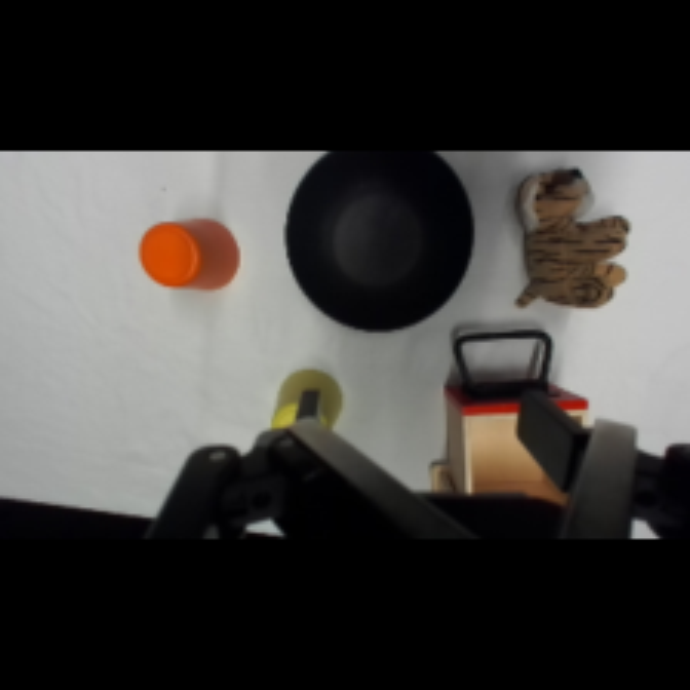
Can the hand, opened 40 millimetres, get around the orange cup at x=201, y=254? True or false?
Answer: false
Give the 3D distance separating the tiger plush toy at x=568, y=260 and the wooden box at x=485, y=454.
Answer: 240 millimetres
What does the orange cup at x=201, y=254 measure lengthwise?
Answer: 97 millimetres
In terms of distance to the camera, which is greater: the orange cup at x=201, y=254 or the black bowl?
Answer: the black bowl
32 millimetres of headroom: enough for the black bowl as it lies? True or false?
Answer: false
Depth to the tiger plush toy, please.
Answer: 367 millimetres
